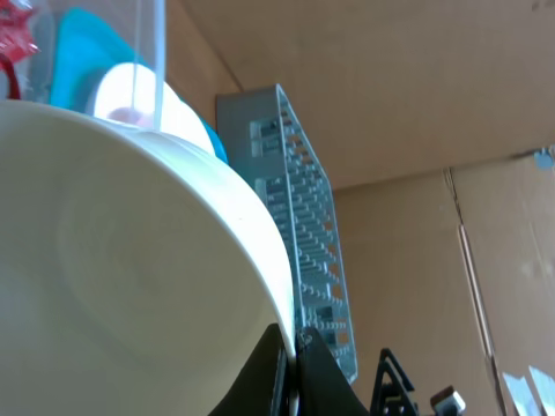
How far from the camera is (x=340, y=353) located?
2.689ft

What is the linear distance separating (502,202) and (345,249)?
1.618ft

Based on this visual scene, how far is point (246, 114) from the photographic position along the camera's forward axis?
0.589 meters

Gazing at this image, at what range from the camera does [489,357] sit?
3.253 feet

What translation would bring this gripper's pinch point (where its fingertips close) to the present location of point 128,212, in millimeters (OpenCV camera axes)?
(-53, -33, 34)

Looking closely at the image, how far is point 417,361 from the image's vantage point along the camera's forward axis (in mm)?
1048

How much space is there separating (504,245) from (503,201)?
5.29 inches

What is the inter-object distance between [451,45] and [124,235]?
733 millimetres

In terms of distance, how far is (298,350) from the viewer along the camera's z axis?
0.080 m

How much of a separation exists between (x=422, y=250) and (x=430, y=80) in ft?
1.814

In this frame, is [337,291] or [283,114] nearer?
[283,114]

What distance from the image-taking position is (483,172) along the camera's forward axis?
1.137 m

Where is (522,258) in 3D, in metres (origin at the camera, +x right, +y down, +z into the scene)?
(0.697, 0.143, 1.034)

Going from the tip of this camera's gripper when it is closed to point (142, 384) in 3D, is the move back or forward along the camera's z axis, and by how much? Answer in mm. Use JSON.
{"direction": "forward", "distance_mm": 45}

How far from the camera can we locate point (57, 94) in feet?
0.932

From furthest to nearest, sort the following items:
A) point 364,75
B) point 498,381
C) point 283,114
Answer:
1. point 498,381
2. point 364,75
3. point 283,114

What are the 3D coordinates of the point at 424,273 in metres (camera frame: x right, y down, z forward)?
(0.444, 0.196, 1.110)

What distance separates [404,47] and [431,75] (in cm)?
11.3

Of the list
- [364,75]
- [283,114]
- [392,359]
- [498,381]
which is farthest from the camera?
[498,381]

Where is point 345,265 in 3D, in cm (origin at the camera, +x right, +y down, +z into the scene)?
(21.8, 18.3, 119.8)

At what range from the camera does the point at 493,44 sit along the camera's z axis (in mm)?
682

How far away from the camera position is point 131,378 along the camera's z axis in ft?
0.461

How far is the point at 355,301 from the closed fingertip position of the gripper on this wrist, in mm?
1116

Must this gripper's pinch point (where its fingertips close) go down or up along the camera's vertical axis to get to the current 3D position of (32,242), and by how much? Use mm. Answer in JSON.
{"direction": "up", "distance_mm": 22}

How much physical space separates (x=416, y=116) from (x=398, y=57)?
221 millimetres

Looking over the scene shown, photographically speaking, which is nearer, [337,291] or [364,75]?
[364,75]

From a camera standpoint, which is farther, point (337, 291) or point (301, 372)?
point (337, 291)
